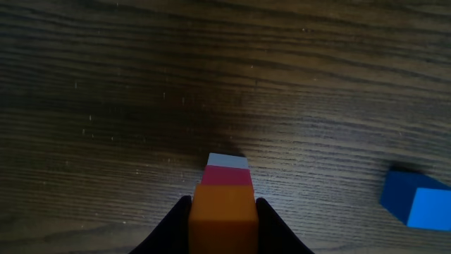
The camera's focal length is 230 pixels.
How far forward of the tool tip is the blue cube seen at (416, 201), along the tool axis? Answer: 38mm.
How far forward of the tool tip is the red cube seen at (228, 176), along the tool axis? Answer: 24mm.
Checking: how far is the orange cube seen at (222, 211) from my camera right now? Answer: 83mm.
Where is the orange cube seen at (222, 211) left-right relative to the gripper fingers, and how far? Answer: Right by 1mm.
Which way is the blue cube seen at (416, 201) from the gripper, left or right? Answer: Right.
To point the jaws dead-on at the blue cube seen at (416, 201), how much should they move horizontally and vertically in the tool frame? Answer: Right by 114mm and down by 24mm.
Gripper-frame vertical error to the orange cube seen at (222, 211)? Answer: Up by 11mm.
